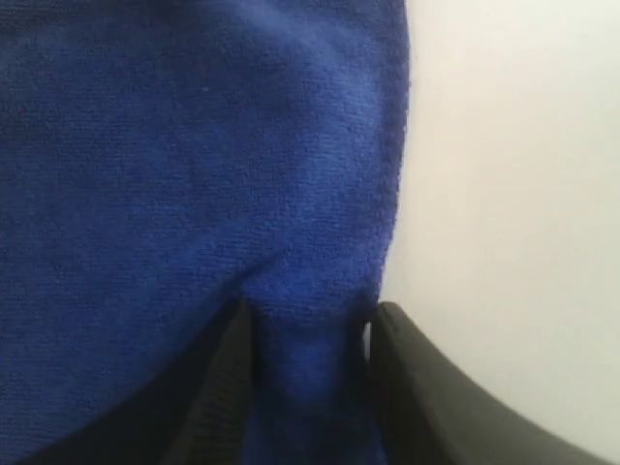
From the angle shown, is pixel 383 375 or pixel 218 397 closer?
pixel 218 397

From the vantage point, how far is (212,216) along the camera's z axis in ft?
0.40

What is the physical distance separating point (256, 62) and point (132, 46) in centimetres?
3.3

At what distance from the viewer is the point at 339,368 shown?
0.12 m

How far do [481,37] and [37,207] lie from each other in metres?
0.12

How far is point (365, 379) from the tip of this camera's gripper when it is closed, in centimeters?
1.6

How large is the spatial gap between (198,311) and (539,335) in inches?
3.53

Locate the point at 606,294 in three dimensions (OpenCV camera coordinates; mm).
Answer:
(79, 22, 128)

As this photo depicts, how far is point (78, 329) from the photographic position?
119mm

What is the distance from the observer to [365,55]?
12.9 centimetres

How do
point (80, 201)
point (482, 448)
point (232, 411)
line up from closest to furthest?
point (482, 448) < point (232, 411) < point (80, 201)

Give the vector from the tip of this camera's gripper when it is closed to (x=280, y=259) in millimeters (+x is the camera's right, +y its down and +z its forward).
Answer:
(-9, -22, 2)

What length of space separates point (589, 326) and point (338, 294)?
0.07 metres

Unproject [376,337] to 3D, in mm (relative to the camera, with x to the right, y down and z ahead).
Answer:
(15, 28, 107)

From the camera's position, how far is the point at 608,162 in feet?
0.42

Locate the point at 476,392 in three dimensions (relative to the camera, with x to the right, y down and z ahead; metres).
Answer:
(0.027, 0.029, 0.079)

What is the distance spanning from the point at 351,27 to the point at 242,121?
0.04m

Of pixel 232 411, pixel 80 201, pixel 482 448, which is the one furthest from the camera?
pixel 80 201

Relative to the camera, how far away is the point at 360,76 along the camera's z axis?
0.13 metres

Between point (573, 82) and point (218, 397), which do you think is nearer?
point (218, 397)

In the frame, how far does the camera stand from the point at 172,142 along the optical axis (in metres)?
0.13

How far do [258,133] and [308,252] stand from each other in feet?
0.11

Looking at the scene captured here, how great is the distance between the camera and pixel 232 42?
4.96 inches

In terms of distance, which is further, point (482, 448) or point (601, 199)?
point (601, 199)

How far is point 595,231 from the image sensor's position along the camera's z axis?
0.422ft

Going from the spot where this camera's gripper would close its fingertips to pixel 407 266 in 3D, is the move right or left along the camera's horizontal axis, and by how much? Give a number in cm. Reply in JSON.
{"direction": "right", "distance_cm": 2.5}
